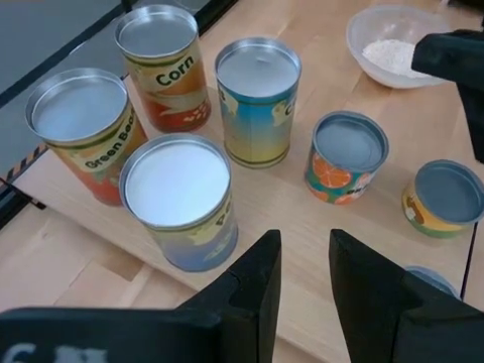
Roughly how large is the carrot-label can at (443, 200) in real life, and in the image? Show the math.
Physical span ≈ 7.2 cm
Endpoints: (416, 228), (472, 172)
Span in the image = √((472 - 416)² + (228 - 172)²) = 79 px
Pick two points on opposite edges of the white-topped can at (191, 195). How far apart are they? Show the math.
Physical span ≈ 6.2 cm
Endpoints: (148, 231), (229, 166)
Span in the image = √((229 - 148)² + (231 - 166)²) = 104 px
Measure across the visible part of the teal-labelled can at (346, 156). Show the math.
Physical span ≈ 8.6 cm
Endpoints: (337, 204), (356, 113)
Span in the image = √((356 - 337)² + (204 - 113)²) = 93 px
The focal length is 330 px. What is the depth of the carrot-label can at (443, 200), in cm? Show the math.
Depth = focal length × physical span / span in the image = 330 × 7.2 / 79 = 30.1 cm
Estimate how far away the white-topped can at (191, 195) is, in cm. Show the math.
Depth = focal length × physical span / span in the image = 330 × 6.2 / 104 = 19.7 cm
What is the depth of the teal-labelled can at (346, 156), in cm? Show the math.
Depth = focal length × physical span / span in the image = 330 × 8.6 / 93 = 30.5 cm
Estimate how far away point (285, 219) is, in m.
0.31
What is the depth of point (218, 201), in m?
0.20
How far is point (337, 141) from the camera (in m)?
0.28
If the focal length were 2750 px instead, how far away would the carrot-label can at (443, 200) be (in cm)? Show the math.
Depth = focal length × physical span / span in the image = 2750 × 7.2 / 79 = 250.6 cm
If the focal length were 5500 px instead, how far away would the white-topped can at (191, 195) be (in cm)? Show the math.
Depth = focal length × physical span / span in the image = 5500 × 6.2 / 104 = 327.9 cm
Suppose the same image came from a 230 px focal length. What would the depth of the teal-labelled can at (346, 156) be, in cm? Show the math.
Depth = focal length × physical span / span in the image = 230 × 8.6 / 93 = 21.3 cm
